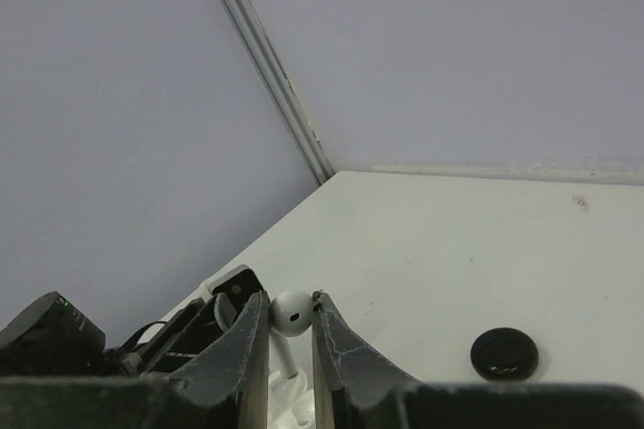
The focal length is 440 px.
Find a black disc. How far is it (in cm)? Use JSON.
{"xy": [504, 353], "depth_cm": 33.0}
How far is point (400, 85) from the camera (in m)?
0.583
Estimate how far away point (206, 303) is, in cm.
32.5
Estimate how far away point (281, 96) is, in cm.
76.8
